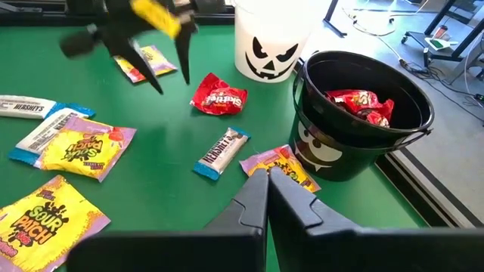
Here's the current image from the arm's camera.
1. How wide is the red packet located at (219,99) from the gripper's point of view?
Probably around 3.0 inches.
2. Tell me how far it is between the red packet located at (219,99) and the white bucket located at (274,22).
Straight line: 5.4 inches.
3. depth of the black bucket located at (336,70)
It's about 13.2 inches away.
